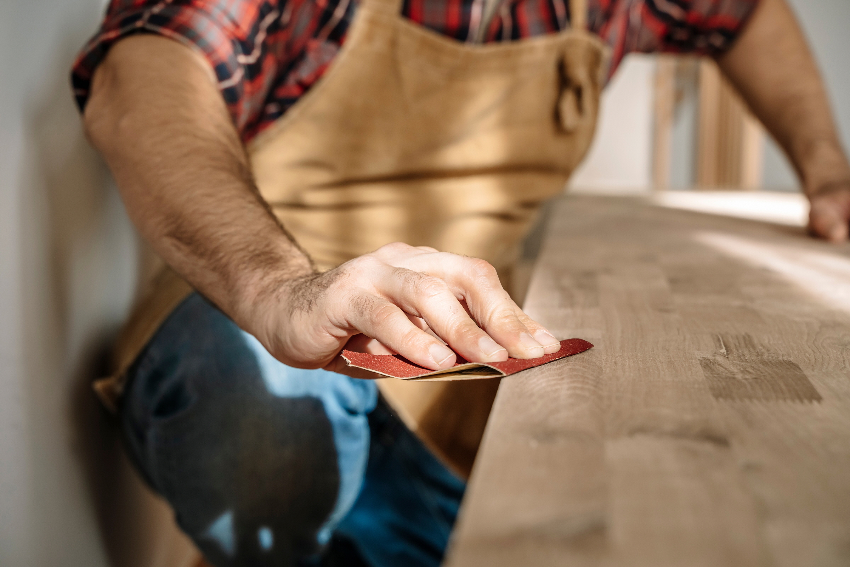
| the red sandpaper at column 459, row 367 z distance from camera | 46.8 cm |
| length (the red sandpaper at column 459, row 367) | 13.0 cm |
